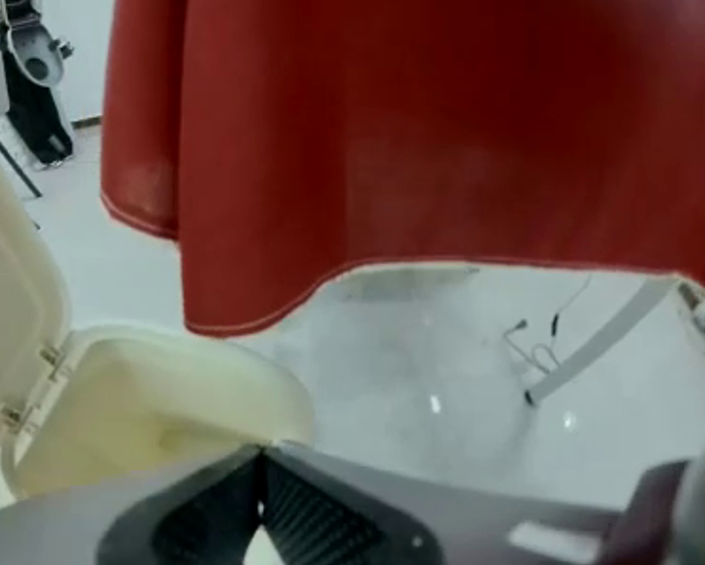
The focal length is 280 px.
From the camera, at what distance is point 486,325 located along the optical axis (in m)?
0.939

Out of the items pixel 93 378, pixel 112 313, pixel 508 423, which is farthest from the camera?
pixel 508 423

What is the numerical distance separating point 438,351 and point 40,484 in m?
0.877

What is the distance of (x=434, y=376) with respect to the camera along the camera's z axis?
2.519 ft

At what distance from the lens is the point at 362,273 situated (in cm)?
96.3

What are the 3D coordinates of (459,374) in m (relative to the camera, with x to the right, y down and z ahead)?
(0.302, 0.244, 0.789)

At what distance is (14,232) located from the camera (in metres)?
0.110

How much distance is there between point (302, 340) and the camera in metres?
0.736

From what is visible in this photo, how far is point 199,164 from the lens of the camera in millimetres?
128

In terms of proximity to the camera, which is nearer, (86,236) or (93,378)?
(93,378)

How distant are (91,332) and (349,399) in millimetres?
577

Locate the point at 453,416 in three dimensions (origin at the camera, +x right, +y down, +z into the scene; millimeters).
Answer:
(270, 327, 703)

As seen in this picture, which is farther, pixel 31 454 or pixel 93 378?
pixel 93 378

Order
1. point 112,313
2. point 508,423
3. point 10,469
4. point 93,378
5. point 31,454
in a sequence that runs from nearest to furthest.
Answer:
point 10,469 < point 31,454 < point 93,378 < point 112,313 < point 508,423

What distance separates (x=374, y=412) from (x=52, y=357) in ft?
2.108

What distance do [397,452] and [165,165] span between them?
68.7 centimetres

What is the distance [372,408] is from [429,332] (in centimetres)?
30.5

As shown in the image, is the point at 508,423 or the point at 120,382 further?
the point at 508,423

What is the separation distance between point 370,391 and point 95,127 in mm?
3068

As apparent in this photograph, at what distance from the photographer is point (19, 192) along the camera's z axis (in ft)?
3.041

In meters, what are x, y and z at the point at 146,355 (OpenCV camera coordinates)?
(-0.211, 0.077, 0.239)

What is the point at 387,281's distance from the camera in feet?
3.174

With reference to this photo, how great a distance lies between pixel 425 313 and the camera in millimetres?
912
